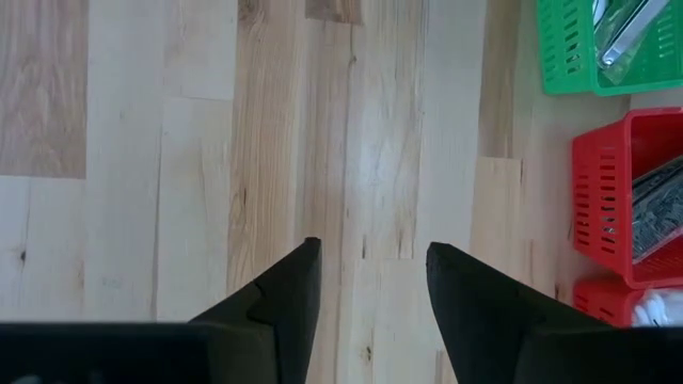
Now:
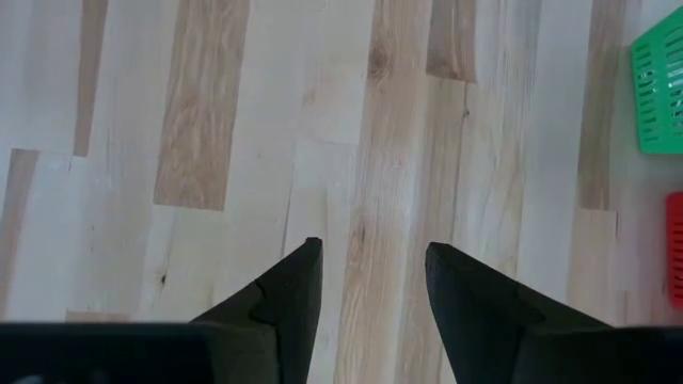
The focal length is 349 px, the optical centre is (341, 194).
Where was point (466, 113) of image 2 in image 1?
[353, 59]
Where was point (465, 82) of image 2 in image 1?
[351, 25]
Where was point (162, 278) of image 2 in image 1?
[22, 256]
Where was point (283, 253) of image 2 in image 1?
[157, 220]
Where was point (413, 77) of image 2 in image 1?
[291, 21]
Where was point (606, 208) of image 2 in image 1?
[510, 156]
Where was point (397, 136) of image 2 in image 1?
[276, 87]
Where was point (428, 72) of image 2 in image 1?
[308, 14]
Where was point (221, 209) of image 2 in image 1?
[82, 177]
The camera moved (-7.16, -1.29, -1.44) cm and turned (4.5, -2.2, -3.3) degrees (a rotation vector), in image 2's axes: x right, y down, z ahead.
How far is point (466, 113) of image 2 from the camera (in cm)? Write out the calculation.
Same point in image 1: (353, 59)
Lens distortion: small
Without the rotation = (353, 59) rotated by (-4.5, 2.2, 3.3) degrees = (373, 91)
Shift in x = 373 - 466 = -93 px
Pixels from centre = 373 - 341 = 32 px
Depth = (focal length · move right - pixels from centre · move ahead) / shift = (349 · (-7.16) - 32 · (-1.44)) / (-93) = (-2498.84 - (-46.08)) / (-93) = -2452.76 / (-93) = 26.4 cm
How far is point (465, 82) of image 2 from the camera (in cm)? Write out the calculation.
Same point in image 1: (351, 25)
Lens distortion: small
Without the rotation = (351, 25) rotated by (-4.5, 2.2, 3.3) degrees = (373, 59)
Shift in x = 373 - 465 = -92 px
Pixels from centre = 373 - 341 = 32 px
Depth = (focal length · move right - pixels from centre · move ahead) / shift = (349 · (-7.16) - 32 · (-1.44)) / (-92) = (-2498.84 - (-46.08)) / (-92) = -2452.76 / (-92) = 26.7 cm
